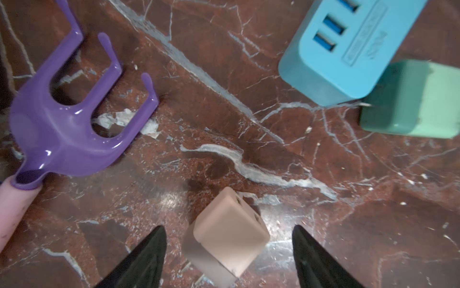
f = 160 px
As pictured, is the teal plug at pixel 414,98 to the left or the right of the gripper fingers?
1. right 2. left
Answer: 1
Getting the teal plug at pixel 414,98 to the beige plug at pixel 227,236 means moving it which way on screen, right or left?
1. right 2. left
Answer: 2
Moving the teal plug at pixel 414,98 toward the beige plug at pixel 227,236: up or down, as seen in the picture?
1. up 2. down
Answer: 2
